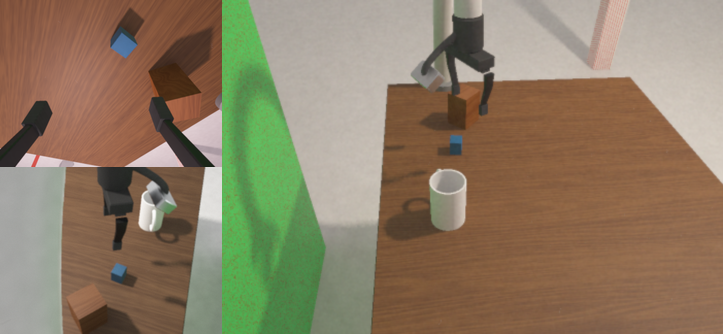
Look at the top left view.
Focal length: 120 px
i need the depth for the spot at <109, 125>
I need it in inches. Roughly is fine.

That's 16 inches.

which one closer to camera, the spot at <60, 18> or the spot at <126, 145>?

The spot at <60, 18> is closest.

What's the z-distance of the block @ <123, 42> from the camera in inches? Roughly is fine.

Its depth is about 7 inches.

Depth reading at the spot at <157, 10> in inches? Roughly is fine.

The depth is 8 inches.

